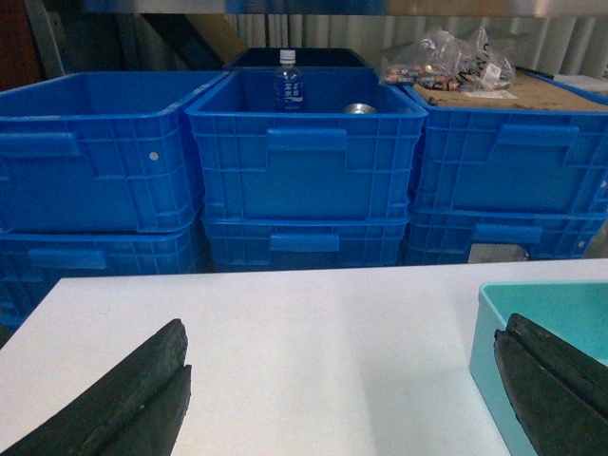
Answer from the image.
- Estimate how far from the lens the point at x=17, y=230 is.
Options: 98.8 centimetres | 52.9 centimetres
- 52.9 centimetres
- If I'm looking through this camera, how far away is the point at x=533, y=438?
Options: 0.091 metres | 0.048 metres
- 0.091 metres
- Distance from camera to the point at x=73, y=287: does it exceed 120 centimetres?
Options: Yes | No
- No
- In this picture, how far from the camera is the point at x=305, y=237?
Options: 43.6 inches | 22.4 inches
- 22.4 inches
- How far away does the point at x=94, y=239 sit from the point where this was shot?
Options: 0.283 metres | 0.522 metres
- 0.522 metres
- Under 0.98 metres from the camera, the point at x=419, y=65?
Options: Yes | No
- Yes
